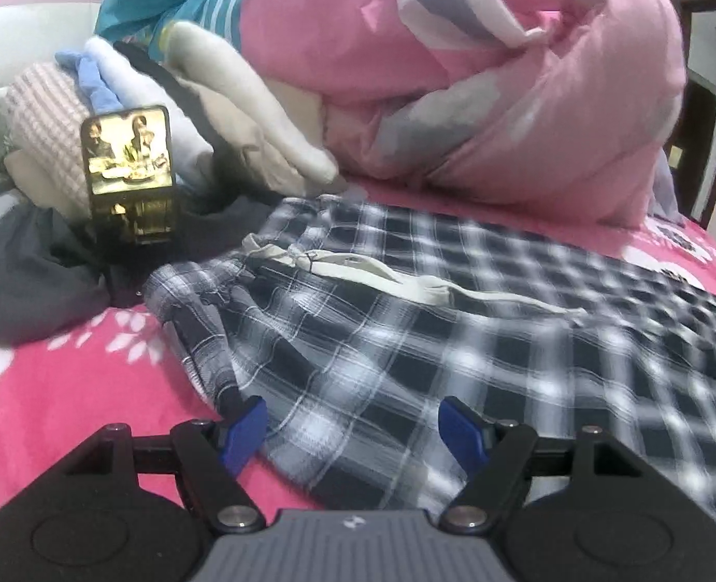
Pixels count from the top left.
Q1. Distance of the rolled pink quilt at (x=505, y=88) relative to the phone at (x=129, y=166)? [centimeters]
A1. Roughly 41.1 cm.

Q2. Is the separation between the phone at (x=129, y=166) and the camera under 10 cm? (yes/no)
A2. No.

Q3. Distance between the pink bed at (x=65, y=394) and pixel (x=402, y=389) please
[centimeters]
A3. Roughly 20.2 cm.

